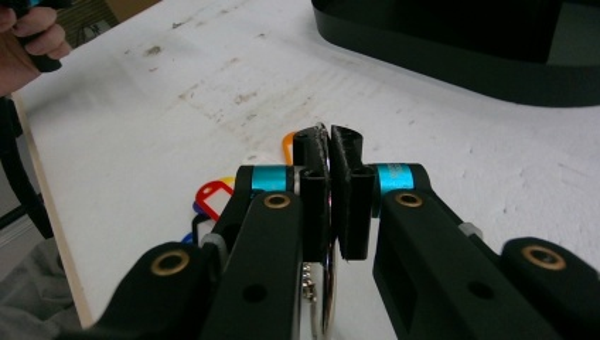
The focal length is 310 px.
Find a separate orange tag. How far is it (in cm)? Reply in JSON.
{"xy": [212, 194], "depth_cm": 19.7}
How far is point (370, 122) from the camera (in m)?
0.22
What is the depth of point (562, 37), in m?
0.22
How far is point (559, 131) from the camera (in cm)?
17.6
